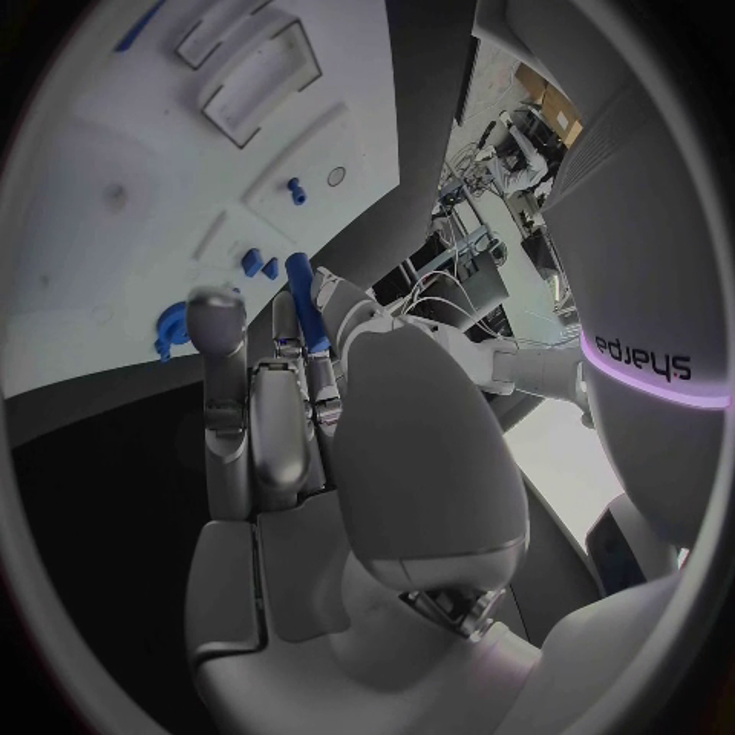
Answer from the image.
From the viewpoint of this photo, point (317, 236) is 10 inches away.
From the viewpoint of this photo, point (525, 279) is 95 inches away.
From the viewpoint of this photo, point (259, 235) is 8 inches away.
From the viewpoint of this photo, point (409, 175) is 10 inches away.
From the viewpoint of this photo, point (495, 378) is 19 inches away.
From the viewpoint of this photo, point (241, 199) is 6 inches away.
